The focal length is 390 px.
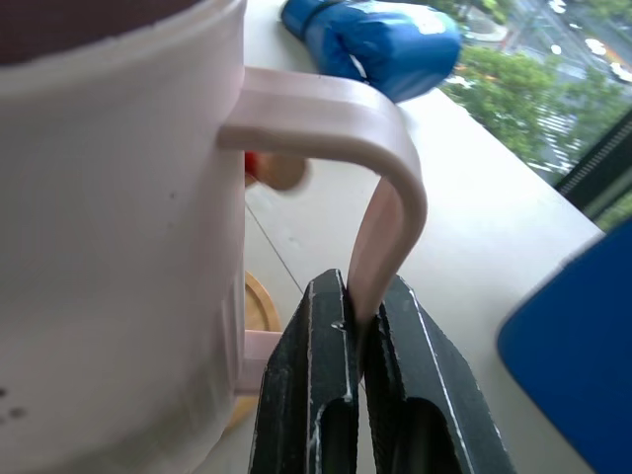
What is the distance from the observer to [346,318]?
7.0 cm

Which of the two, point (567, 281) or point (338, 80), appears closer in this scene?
point (338, 80)

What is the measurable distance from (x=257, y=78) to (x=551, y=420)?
0.977ft

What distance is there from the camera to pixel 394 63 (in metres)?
0.401

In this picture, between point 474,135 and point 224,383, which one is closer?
point 224,383

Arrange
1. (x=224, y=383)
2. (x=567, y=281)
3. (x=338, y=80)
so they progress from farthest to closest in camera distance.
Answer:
(x=567, y=281), (x=224, y=383), (x=338, y=80)

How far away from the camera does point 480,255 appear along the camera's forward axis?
354 millimetres

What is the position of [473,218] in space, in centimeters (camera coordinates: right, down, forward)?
(16.3, -1.8, 38.8)

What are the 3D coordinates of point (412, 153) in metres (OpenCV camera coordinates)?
(0.017, -0.014, 0.065)

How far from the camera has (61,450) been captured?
0.268 ft

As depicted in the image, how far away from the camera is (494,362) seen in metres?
0.281

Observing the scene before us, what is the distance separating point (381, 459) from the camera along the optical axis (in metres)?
0.066

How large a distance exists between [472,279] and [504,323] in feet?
0.196

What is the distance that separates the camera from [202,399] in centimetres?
9.6

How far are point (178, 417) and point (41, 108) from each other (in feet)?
0.245

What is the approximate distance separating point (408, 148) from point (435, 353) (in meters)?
0.035

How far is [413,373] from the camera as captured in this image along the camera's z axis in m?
0.061

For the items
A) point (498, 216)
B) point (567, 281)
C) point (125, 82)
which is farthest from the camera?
point (498, 216)

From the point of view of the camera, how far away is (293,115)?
0.063 metres

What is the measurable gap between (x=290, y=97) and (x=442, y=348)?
5.0 cm

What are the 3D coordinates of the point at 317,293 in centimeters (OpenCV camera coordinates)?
(0.1, 1.1, 7.6)

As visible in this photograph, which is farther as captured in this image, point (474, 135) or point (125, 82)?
point (474, 135)

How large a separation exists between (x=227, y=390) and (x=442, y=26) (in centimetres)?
45.9
